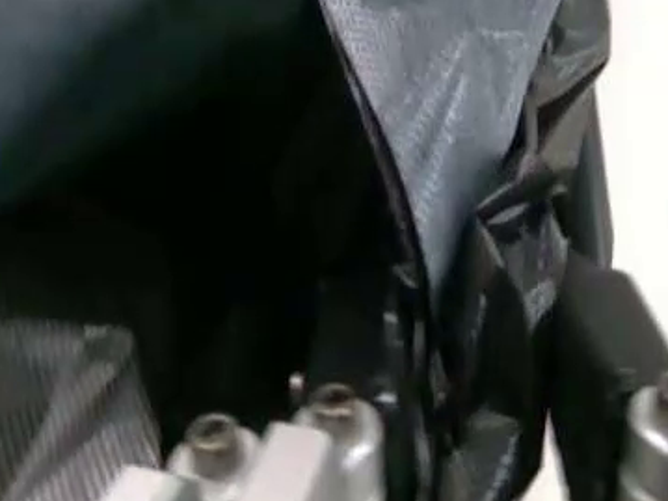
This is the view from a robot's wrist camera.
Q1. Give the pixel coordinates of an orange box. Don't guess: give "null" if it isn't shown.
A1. null

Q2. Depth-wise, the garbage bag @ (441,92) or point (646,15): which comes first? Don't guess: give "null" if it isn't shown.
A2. The garbage bag @ (441,92)

